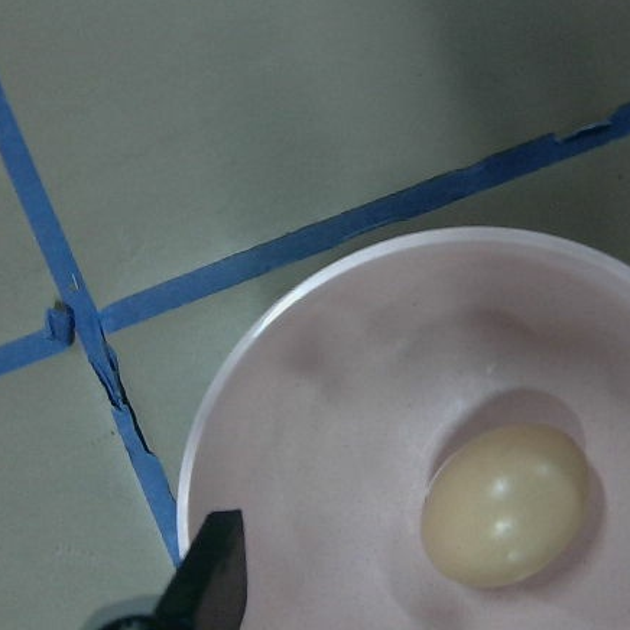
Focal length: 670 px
> How far must I push the gripper forward so the fingertips line up with the pink bowl located at (x=437, y=337)? Give it in centimeters. Tell me briefly.
The pink bowl located at (x=437, y=337): 6.0 cm.
> Is the pink bowl located at (x=437, y=337) on the gripper's line, within 2 cm? Return a boolean.
False
> Compute the lateral displacement of the egg located at (x=505, y=506) from the center of the fingertips. Give it in centimeters. Tell me briefly.
Roughly 2.1 cm right.
